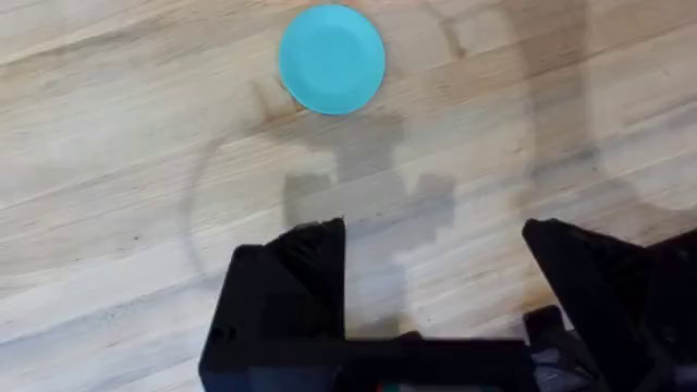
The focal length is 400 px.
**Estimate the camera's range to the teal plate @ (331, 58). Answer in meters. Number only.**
0.433

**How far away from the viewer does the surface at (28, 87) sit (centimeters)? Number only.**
41.3

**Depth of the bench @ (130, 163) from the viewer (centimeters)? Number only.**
43.0

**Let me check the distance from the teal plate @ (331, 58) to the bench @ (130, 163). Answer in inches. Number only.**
9.7

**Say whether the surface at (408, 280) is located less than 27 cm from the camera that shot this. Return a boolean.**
False

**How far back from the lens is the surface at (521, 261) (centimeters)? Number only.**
48.4

